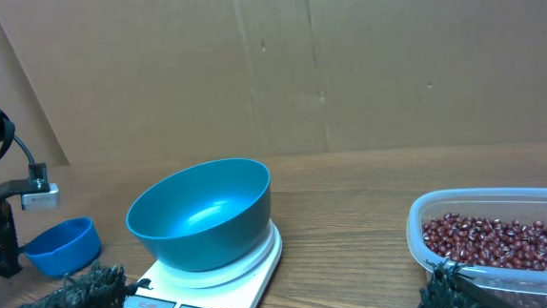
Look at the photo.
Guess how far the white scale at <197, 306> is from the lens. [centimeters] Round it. 31 cm
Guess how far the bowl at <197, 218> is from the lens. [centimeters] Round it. 42 cm
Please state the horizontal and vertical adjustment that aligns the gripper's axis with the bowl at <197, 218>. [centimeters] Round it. left by 11 cm, down by 16 cm
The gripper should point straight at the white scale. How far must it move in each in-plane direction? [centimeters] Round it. left by 8 cm, down by 18 cm
